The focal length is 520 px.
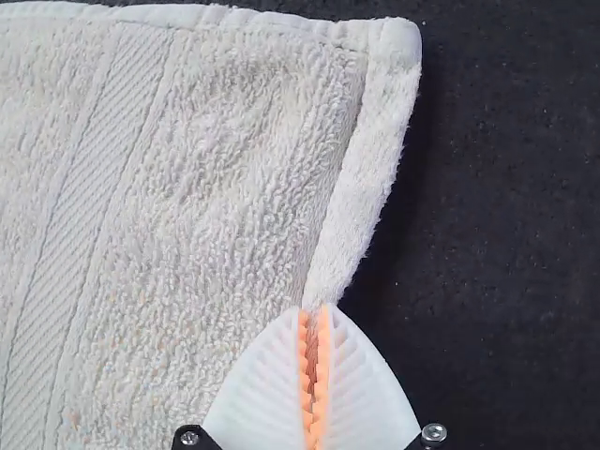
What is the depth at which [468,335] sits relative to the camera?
12.5 cm

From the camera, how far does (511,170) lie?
0.436 feet

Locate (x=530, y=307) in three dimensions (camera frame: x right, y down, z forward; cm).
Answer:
(5.9, 1.9, 12.4)

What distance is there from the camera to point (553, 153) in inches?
5.20

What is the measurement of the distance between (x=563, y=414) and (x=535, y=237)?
0.166ft

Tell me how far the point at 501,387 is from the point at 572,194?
0.058 metres

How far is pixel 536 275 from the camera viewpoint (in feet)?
0.413

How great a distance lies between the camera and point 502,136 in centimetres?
13.5

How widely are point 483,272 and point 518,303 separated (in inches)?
0.52

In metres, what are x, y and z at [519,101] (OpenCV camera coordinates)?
(0.063, -0.040, 0.137)

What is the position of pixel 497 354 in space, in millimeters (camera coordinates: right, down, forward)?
(49, 31, 123)

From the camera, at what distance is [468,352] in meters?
0.124

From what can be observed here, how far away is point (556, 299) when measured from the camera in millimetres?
124

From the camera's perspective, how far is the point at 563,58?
0.138 metres

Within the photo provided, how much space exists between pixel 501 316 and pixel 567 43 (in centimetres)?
9.3

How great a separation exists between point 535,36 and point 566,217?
6.2cm

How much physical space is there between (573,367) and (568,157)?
0.061 metres

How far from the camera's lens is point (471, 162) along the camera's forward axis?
0.135 metres
